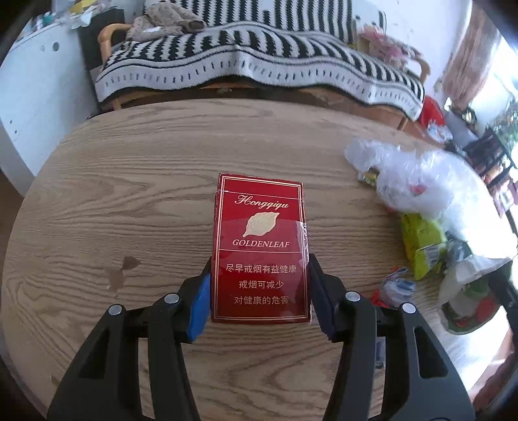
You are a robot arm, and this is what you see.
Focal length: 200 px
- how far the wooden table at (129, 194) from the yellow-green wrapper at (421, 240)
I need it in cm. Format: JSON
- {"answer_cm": 31.8}
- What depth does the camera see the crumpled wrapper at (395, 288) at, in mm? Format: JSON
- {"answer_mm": 130}
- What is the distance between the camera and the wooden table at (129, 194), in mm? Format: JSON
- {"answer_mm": 194}
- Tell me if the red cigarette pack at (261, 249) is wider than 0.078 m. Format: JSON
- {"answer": false}
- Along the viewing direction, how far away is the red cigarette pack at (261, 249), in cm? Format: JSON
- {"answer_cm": 11.6}
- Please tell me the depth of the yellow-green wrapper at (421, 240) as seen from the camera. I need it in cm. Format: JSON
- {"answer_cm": 14.9}
